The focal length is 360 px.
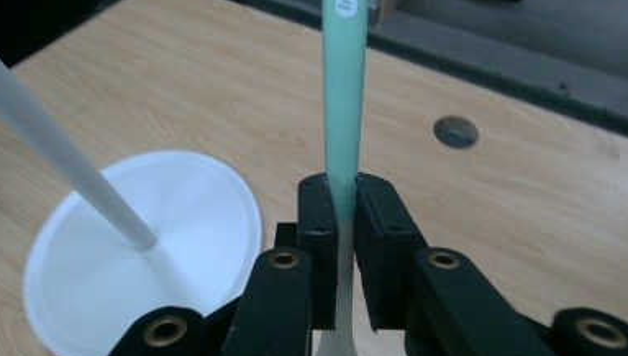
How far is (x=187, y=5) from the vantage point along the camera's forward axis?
55.3 centimetres

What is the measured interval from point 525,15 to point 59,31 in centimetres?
189.5

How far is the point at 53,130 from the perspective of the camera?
19.1cm

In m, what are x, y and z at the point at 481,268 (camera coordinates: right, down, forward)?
(0.145, 0.078, 0.308)

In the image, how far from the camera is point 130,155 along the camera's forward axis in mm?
388

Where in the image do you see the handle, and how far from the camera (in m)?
[343, 82], 0.090 m

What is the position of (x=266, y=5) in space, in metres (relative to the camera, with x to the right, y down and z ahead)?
(-0.215, -0.779, 1.610)

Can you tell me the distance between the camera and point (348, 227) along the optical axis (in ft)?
0.36

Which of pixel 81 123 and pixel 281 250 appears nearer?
pixel 281 250

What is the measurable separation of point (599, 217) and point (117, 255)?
0.44 m

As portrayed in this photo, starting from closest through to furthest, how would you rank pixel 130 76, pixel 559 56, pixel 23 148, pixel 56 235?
pixel 56 235, pixel 23 148, pixel 130 76, pixel 559 56

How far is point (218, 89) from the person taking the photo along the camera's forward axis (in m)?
0.44

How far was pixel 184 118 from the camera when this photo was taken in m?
0.42

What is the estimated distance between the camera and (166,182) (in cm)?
35.2

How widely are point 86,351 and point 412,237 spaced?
0.30m

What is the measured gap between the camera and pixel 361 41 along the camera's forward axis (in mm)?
87

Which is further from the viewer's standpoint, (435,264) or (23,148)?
(23,148)

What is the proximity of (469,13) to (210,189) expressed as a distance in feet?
5.21
